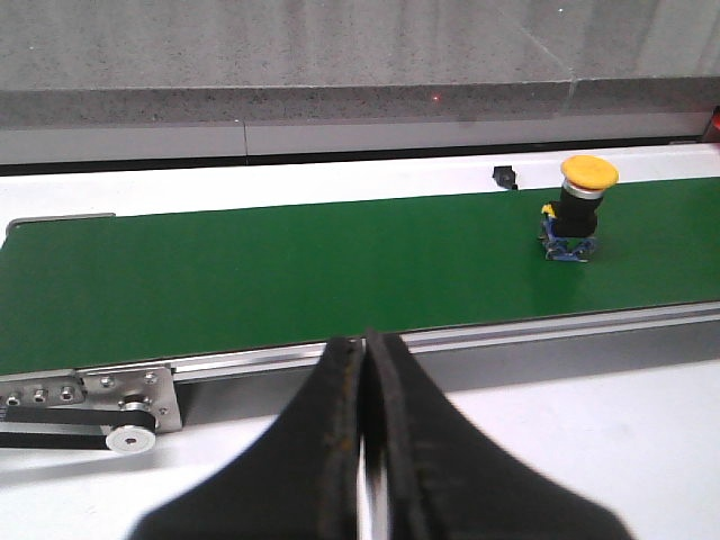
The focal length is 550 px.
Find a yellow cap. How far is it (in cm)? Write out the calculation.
Location: (588, 171)
Edges: (563, 172), (618, 172)
Span in the image = 618 - 563 = 55 px
Actual span ≈ 3.7 cm
Distance = focal length × actual span / span in the image = 550 × 3.7 / 55 = 37.0 cm
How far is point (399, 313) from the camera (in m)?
0.373
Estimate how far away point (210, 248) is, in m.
0.415
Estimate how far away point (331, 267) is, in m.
0.405
